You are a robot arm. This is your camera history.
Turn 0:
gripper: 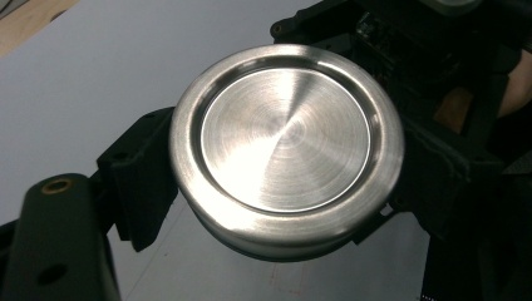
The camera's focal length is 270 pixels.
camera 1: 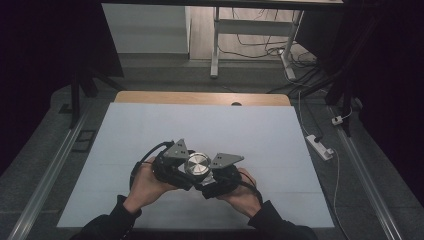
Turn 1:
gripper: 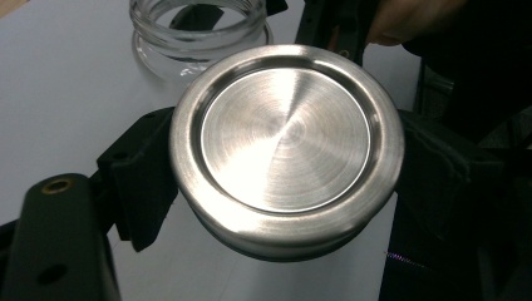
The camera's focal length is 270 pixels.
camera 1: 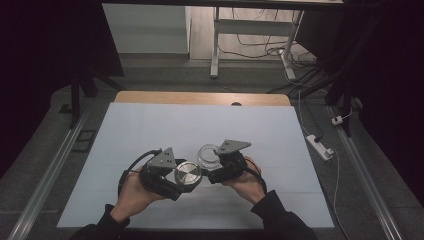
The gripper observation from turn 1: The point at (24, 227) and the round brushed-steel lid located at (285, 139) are 0.068 meters apart.
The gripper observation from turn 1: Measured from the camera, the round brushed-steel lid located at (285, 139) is 0.088 meters away.
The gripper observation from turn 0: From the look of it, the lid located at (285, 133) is 0.088 meters from the camera.
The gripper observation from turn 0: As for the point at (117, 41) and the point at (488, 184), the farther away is the point at (117, 41).
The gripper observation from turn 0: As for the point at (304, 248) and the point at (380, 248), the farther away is the point at (380, 248).
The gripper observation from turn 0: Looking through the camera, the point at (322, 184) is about 0.080 meters away.
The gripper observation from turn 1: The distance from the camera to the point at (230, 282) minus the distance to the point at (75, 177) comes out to 0.133 meters.
